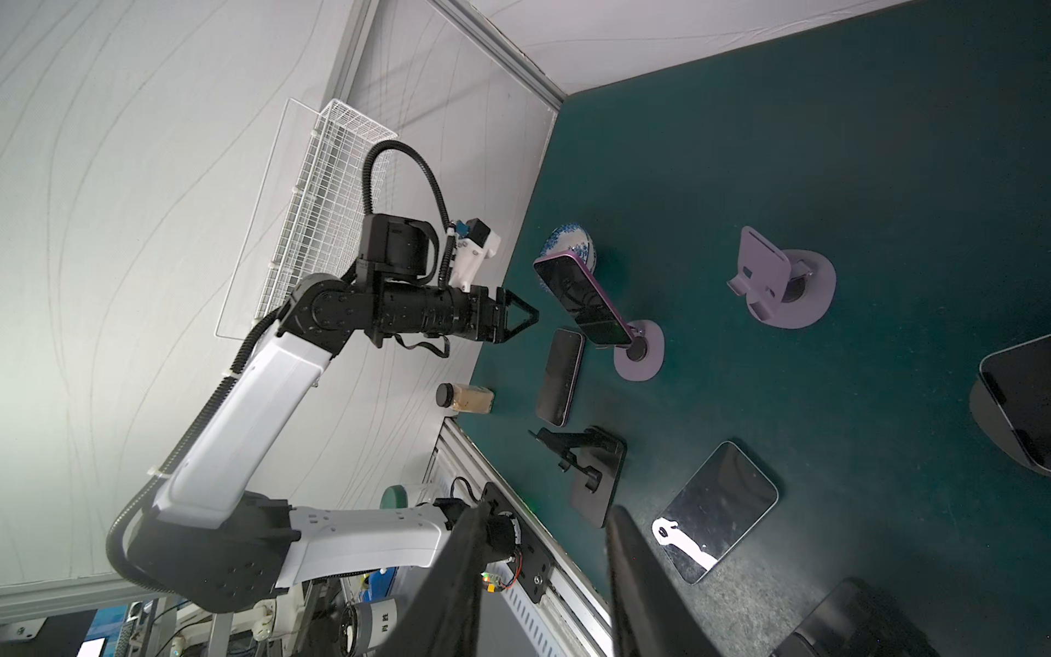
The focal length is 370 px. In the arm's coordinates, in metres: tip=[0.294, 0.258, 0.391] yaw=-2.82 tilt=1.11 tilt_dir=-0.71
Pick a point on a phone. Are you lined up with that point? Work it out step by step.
Phone: pixel (564, 272)
Going straight down, the gripper lands at: (839, 508)
Offset right in the picture ≈ -0.166 m
Offset up in the picture ≈ 0.226 m
Picture right, in the arm's axes = (cos(yaw), sin(yaw)) = (cos(-2.82), sin(-2.82)) = (-0.949, -0.316)
Picture up, in the arm's axes = (-sin(yaw), cos(yaw)) = (0.316, -0.949)
Move = offset right · picture right + offset up · picture up = -0.166 · (-0.949, -0.316) + 0.226 · (0.316, -0.949) = (0.229, -0.162) m
Target = tip + move = (0.294, 0.258) + (0.229, -0.162) = (0.523, 0.096) m
Length of the move = √(0.229² + (-0.162)²) = 0.281 m
Lined up (within 0.02 m)? 0.281 ≥ 0.02, so no
